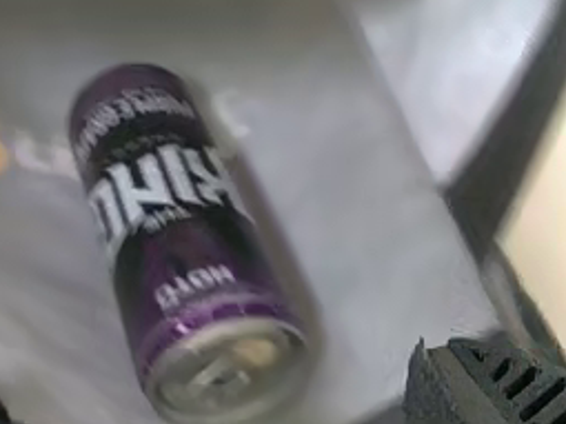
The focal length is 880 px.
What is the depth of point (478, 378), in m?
0.103
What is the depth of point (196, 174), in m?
0.318
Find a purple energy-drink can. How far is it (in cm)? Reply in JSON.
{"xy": [218, 345], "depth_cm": 27.2}
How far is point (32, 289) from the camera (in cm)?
32.0
